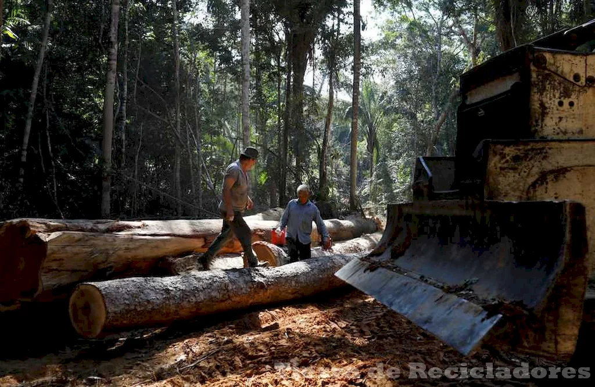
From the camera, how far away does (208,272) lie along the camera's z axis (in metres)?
5.55

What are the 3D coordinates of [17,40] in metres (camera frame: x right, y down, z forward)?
(-7.65, -4.17, 12.53)

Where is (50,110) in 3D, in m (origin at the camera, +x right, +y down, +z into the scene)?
(-7.21, -2.41, 13.36)

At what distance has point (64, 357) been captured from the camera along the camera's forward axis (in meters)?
4.50

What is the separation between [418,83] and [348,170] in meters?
9.72

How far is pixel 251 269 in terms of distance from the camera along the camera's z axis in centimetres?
591

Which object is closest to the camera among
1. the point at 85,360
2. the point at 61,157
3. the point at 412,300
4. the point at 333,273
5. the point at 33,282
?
the point at 412,300

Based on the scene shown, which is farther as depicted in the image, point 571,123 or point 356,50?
point 356,50

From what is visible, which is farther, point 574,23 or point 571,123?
point 574,23

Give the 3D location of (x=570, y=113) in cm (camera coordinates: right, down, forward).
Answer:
(231, -68, 387)

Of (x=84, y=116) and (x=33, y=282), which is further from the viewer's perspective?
(x=84, y=116)

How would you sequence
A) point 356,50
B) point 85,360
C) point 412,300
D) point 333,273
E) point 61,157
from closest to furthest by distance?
1. point 412,300
2. point 85,360
3. point 333,273
4. point 61,157
5. point 356,50

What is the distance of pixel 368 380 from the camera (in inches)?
129

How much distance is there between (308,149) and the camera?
18.8 m

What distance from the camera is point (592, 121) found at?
151 inches

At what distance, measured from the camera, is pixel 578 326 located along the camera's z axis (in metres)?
2.45

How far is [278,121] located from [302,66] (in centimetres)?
256

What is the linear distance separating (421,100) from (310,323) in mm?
26811

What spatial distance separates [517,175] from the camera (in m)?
3.55

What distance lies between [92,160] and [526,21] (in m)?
13.7

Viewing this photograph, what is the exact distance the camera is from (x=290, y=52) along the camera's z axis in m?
18.8

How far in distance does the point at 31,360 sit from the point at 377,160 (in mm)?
35145

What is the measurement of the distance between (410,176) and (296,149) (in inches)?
523
